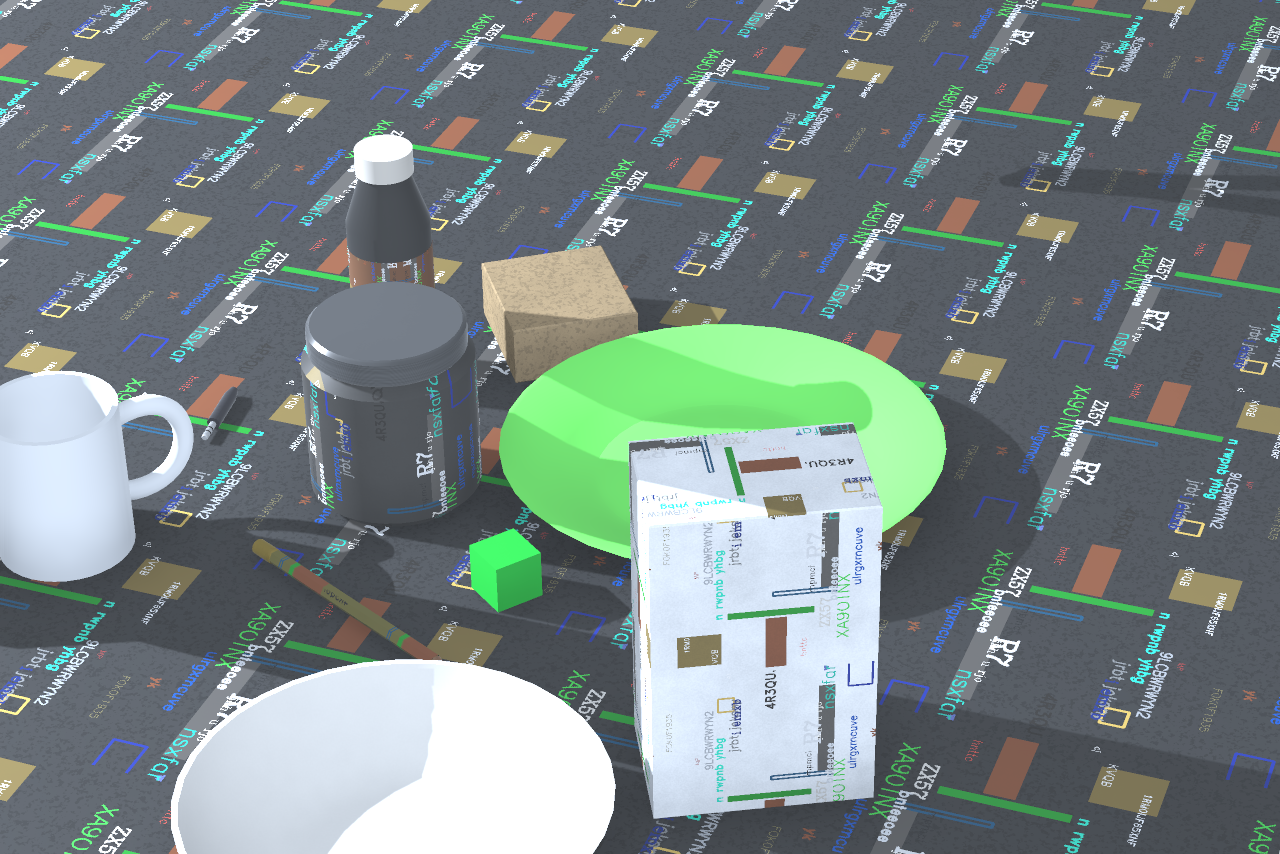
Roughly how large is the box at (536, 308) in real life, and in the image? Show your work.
True span ≈ 7.3 cm
Opposite edges: (492, 329), (615, 273)
Span in pixels = sqrt((615 - 492)^2 + (329 - 273)^2) = 135 px
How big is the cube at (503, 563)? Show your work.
True span ≈ 3.4 cm
Opposite edges: (493, 536), (519, 603)
Span in pixels = sqrt((519 - 493)^2 + (603 - 536)^2) = 72 px
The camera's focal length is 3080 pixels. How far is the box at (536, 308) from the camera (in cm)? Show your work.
Depth = focal length * true span / span in pixels = 3080 * 7.3 / 135 = 166.5 cm
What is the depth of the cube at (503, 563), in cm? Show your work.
Depth = focal length * true span / span in pixels = 3080 * 3.4 / 72 = 145.4 cm
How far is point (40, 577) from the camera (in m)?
1.484
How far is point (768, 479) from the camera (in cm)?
127.2
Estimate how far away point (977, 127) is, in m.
1.865
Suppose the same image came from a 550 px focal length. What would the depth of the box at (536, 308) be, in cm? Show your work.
Depth = focal length * true span / span in pixels = 550 * 7.3 / 135 = 29.7 cm
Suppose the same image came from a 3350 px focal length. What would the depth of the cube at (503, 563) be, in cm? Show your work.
Depth = focal length * true span / span in pixels = 3350 * 3.4 / 72 = 158.2 cm
